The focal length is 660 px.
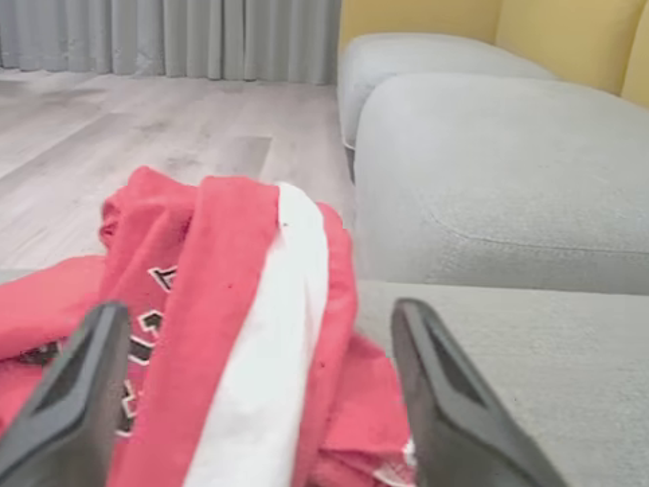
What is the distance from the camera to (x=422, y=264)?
706 millimetres

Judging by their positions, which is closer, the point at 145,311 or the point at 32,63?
the point at 145,311

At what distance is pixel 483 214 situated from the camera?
0.706 metres

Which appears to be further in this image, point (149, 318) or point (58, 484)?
point (149, 318)

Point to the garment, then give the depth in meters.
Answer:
(203, 402), 0.199 meters

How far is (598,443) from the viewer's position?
29.1 centimetres

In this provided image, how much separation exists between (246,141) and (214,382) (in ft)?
7.166

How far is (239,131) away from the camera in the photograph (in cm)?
249.4

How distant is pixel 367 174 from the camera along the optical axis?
4.082ft

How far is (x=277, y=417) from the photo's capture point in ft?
0.654

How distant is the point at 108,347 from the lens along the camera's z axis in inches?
3.45

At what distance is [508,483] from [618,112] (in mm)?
1277

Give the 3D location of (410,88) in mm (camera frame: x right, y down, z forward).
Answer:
(176, -321, 1400)

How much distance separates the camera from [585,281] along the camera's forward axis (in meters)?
0.658

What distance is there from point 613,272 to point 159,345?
0.563m

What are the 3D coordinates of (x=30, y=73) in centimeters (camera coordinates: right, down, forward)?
(-161.5, -94.0, 350.2)

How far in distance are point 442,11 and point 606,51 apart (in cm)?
123.1

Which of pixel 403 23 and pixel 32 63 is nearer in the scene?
pixel 403 23
